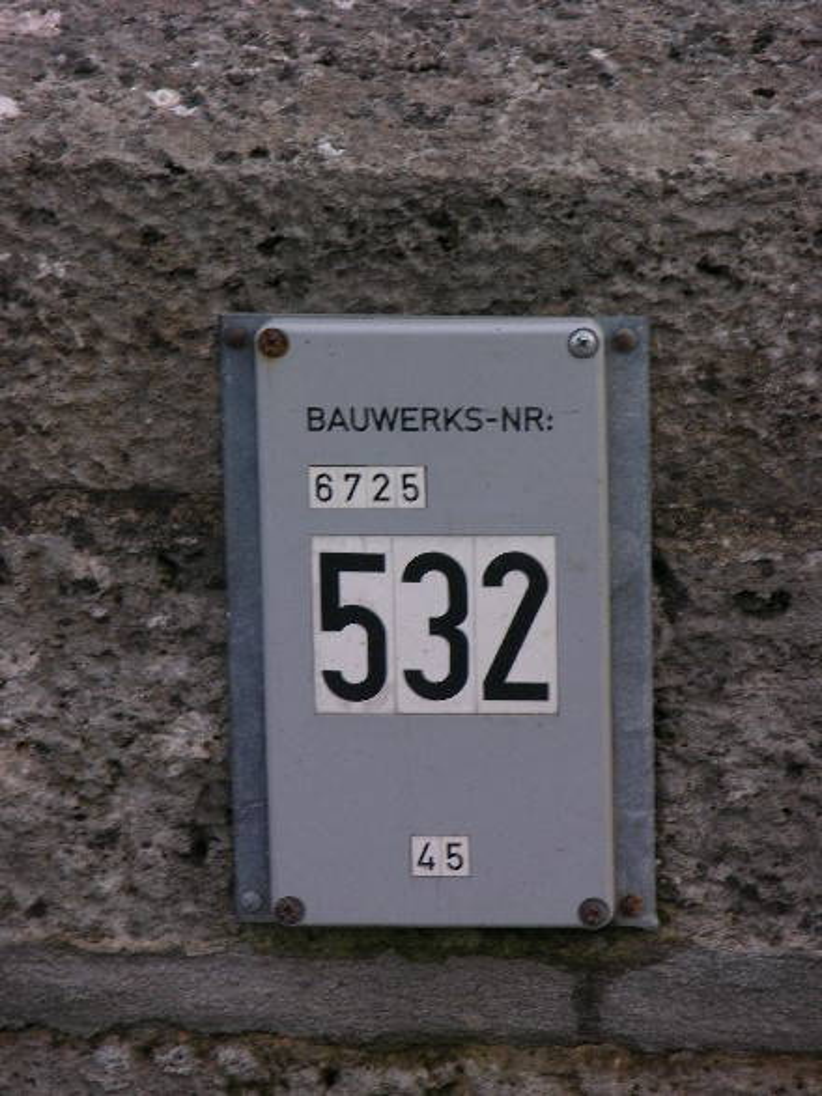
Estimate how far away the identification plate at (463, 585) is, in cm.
287.0
